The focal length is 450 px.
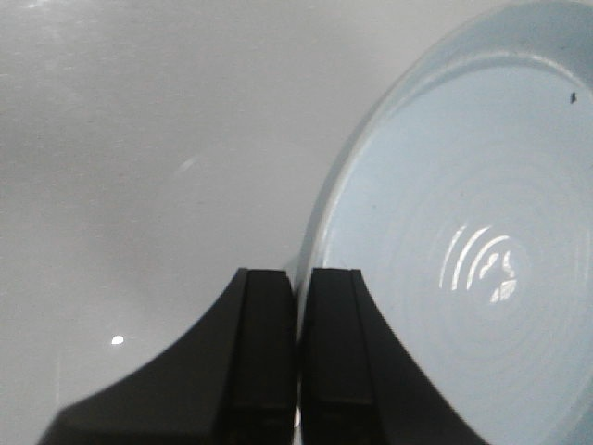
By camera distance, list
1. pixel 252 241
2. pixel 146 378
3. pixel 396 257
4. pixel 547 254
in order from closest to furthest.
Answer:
pixel 146 378 < pixel 396 257 < pixel 547 254 < pixel 252 241

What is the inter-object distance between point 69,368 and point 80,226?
6.0cm

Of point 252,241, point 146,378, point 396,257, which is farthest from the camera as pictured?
point 252,241

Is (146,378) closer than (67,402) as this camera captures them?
Yes

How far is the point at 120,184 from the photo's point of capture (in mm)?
206

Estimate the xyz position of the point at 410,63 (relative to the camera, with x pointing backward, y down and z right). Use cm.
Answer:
(-28.0, -8.5, 6.9)

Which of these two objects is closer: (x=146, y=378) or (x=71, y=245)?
(x=146, y=378)

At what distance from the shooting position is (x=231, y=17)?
23.1cm

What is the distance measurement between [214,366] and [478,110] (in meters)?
0.123

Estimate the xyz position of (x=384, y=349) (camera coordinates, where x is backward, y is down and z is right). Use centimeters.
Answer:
(-8.5, 2.8, 1.6)

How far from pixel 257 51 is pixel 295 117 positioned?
0.127ft

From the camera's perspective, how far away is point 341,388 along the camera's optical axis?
74 millimetres

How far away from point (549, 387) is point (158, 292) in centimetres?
17.0

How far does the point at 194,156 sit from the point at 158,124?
22 mm

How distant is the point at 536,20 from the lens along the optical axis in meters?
0.149

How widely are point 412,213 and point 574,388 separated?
11.1 cm

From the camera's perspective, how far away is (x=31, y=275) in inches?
7.49

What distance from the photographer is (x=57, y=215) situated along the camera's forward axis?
0.195 metres

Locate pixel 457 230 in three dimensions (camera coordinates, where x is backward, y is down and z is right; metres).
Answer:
(-0.157, 0.010, 0.055)

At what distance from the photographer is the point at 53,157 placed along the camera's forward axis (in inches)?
7.67

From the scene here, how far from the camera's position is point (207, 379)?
7.2cm

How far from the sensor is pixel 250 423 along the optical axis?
0.238 feet
